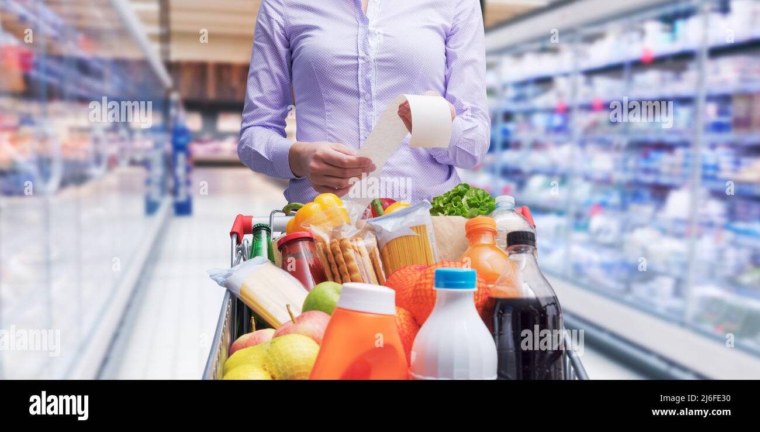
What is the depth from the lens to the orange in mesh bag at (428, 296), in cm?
94.6
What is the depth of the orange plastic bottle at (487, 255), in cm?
102.5
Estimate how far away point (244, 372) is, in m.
0.846
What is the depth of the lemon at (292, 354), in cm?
85.9
